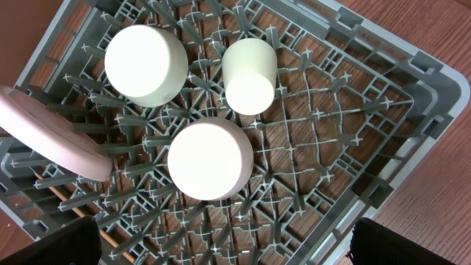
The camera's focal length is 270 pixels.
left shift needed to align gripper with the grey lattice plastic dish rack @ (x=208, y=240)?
Yes.
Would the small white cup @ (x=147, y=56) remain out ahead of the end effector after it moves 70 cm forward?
No.
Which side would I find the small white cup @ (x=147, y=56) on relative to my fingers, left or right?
Left.
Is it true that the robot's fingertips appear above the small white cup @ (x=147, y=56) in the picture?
No.
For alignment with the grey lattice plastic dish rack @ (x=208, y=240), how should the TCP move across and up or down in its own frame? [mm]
Left: 28 mm, then down: 251 mm.
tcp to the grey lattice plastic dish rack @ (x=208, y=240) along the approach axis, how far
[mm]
234 mm.
